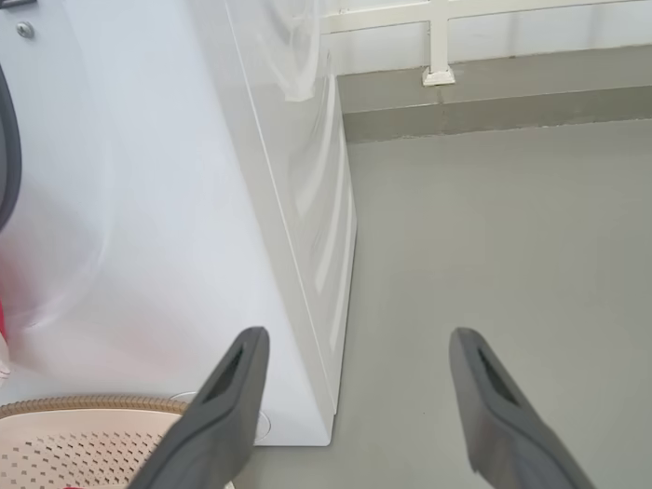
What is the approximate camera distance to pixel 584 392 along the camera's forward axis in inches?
20.18

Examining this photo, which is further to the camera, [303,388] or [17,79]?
[303,388]

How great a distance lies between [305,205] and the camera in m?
0.446

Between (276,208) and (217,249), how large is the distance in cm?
5.5

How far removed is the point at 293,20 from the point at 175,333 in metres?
0.306

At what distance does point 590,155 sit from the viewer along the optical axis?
93.8 centimetres

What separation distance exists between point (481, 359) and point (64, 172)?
1.039 feet

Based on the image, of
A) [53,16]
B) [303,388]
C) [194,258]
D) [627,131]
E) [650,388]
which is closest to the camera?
[53,16]

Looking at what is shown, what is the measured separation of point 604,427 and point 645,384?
0.084 meters

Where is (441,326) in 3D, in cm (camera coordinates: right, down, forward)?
(16.1, 11.6, 63.5)

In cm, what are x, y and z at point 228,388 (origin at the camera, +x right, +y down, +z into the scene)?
(-1.8, 2.7, 8.3)

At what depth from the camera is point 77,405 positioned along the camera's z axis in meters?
0.450

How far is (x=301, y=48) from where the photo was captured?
0.478 metres

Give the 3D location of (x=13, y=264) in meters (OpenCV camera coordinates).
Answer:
(-0.257, 0.017, 0.380)

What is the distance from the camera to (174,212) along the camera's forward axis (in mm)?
307

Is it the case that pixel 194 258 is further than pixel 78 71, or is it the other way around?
pixel 194 258

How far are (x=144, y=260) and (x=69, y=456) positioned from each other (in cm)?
31.0

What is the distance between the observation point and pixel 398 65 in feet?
4.137

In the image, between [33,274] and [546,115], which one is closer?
[33,274]

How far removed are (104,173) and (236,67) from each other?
0.350 ft

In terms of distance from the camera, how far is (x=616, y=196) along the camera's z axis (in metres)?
0.811

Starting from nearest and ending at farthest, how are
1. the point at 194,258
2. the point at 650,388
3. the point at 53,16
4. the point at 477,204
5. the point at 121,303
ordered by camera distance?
the point at 53,16
the point at 194,258
the point at 121,303
the point at 650,388
the point at 477,204

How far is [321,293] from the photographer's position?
0.489 m
